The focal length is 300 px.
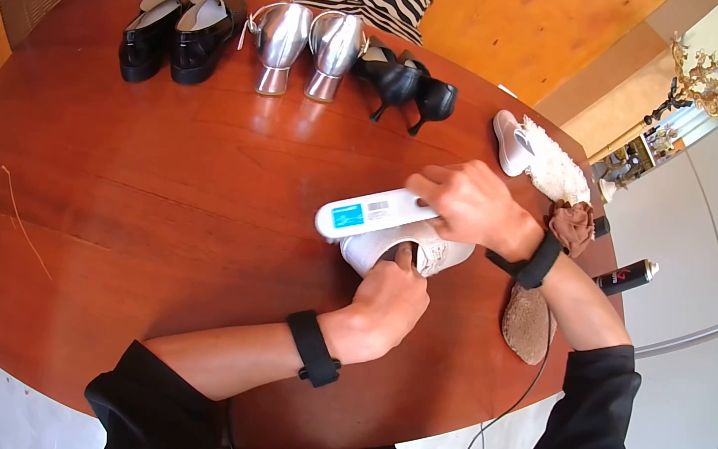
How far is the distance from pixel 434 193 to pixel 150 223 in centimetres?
29.2

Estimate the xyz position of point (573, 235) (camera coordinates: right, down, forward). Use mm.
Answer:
(433, 24, 499)

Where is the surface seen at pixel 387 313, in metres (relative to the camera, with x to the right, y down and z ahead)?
(0.024, 0.074, 0.241)

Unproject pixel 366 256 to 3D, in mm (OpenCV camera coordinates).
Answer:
(8, 31, 301)

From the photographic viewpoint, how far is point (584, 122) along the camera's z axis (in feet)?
4.58

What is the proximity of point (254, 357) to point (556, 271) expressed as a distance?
26.7 centimetres

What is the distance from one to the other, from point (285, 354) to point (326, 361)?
0.03 meters

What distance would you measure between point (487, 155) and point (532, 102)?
4.774ft

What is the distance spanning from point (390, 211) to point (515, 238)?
0.405 feet

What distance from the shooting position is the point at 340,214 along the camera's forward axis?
0.958 feet

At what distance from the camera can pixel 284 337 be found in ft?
0.71

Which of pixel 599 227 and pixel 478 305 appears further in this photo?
pixel 599 227

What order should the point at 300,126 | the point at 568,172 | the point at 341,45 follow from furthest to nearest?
the point at 568,172
the point at 300,126
the point at 341,45

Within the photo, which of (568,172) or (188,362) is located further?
(568,172)

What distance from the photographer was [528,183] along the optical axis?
0.56 meters

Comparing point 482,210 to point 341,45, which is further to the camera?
point 341,45

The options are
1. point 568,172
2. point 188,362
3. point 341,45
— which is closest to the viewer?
point 188,362

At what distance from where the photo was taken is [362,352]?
9.01 inches

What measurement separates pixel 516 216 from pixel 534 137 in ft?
1.73

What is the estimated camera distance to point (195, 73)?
0.34 m

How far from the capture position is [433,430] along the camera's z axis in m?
0.35

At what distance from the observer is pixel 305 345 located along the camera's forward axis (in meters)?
0.21

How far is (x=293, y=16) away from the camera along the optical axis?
0.956ft
